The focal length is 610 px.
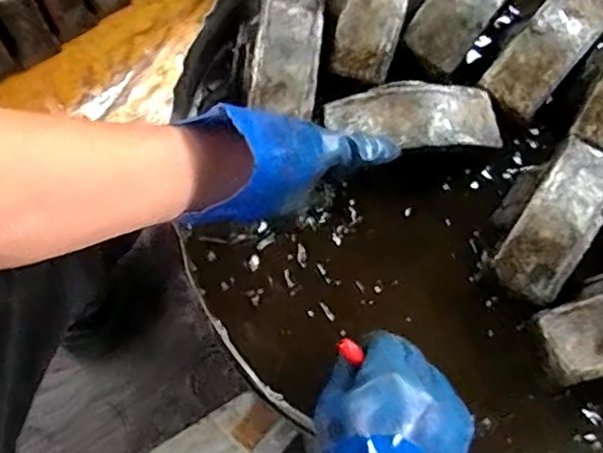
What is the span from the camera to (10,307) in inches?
16.22

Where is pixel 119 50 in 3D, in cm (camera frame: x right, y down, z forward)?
(-32.6, -31.5, 108.0)

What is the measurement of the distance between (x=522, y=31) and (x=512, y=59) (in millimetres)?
31

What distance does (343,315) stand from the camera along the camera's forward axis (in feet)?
1.850

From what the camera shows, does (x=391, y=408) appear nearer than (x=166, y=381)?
Yes

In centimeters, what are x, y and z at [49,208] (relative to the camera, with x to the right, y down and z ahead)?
(-14.8, -1.1, 34.9)

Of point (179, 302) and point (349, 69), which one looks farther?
point (179, 302)

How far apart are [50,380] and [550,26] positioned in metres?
0.765

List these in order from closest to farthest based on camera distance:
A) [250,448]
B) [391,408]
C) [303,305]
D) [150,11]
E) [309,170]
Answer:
1. [391,408]
2. [309,170]
3. [303,305]
4. [250,448]
5. [150,11]

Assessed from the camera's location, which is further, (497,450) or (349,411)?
(497,450)

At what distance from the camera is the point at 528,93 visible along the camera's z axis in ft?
1.957

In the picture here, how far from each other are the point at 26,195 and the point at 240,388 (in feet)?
1.864

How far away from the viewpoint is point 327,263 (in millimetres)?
577

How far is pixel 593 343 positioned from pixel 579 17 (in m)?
0.313

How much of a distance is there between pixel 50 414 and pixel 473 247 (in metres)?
0.628

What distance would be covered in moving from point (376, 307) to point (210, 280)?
0.516 ft

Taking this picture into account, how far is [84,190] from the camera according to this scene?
362mm

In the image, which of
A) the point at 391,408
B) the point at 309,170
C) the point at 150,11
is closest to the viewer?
the point at 391,408

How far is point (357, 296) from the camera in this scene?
22.42 inches

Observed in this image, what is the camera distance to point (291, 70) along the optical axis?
572 mm

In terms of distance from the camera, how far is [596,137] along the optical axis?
23.08 inches

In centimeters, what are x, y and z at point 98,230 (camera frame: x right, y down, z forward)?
(-13.2, 0.3, 39.0)

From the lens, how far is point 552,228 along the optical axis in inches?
21.02
